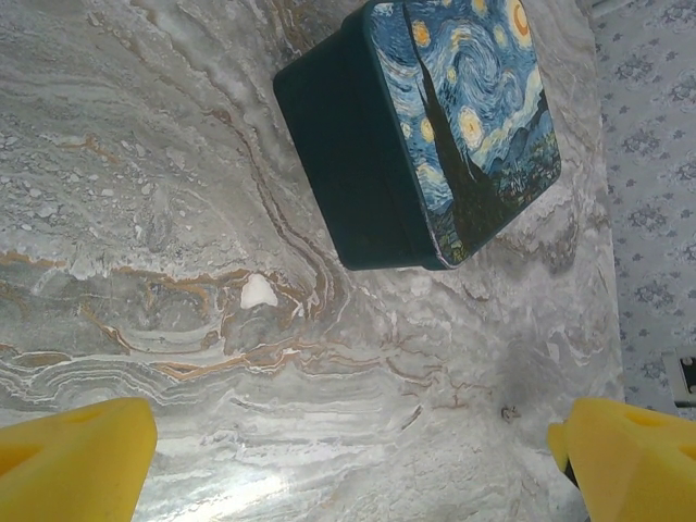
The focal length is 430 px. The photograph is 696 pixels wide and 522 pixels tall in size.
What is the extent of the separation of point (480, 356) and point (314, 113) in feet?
0.80

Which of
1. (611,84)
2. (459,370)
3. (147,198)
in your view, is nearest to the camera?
(147,198)

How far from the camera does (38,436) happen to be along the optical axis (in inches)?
2.85

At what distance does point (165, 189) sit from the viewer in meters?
0.19

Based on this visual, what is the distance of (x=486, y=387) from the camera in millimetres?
361

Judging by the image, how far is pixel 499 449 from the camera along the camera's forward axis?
36.9 centimetres

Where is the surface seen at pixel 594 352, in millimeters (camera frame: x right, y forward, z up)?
(305, 536, -116)

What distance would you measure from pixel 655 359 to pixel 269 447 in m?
0.65

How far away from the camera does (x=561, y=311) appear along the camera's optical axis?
0.48m

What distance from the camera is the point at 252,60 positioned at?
22.7 cm

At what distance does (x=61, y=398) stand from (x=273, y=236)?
0.12 meters

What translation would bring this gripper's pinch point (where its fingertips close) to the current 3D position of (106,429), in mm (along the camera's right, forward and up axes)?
(-47, -15, 4)

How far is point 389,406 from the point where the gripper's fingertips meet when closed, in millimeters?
198

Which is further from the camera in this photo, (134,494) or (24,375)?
(24,375)

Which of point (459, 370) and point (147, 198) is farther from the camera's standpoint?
point (459, 370)

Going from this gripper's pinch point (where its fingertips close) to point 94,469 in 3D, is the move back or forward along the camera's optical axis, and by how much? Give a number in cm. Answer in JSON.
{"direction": "back", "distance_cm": 1.8}

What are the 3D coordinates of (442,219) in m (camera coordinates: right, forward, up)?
(0.043, 0.207, 0.021)

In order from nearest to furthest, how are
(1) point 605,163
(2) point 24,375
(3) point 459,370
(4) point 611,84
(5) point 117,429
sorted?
1. (5) point 117,429
2. (2) point 24,375
3. (3) point 459,370
4. (1) point 605,163
5. (4) point 611,84

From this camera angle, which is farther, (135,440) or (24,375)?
(24,375)

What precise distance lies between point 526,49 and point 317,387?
10.14 inches

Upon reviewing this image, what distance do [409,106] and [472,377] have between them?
0.776 feet

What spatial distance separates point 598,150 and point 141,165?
617mm

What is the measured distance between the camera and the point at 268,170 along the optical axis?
0.23 meters

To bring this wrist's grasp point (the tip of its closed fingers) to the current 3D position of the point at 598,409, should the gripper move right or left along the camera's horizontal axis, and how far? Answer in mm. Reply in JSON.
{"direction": "right", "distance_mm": 46}

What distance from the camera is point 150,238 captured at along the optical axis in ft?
0.61

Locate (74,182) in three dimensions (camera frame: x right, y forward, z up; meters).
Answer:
(-0.111, 0.168, 0.032)

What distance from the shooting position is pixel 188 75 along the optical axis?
20.3 centimetres
